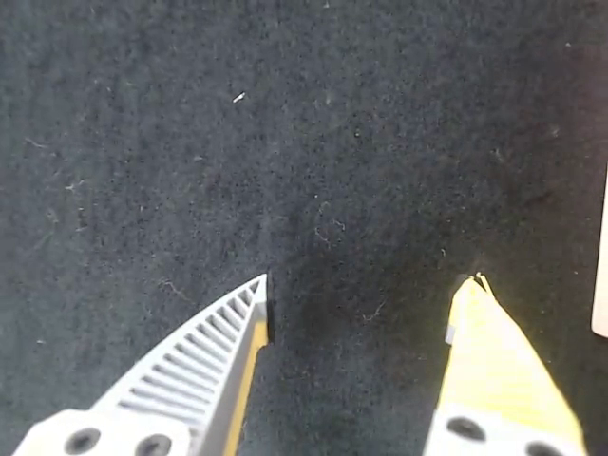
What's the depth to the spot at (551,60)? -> approximately 0.136 meters
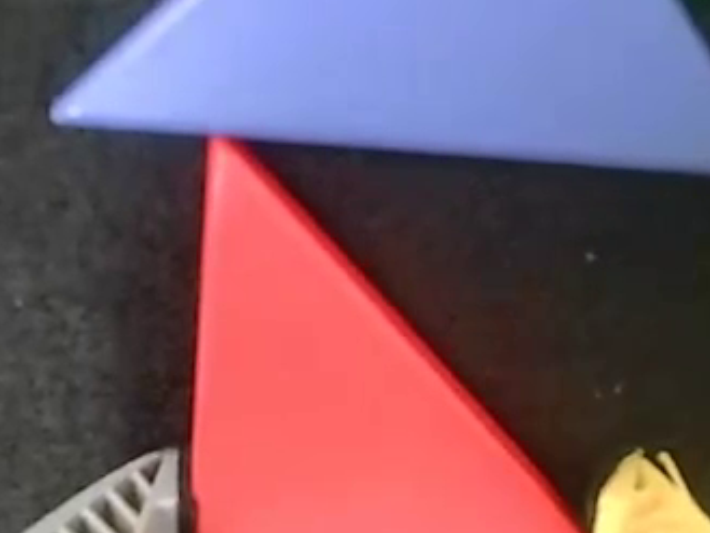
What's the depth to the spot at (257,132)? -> approximately 0.093 meters
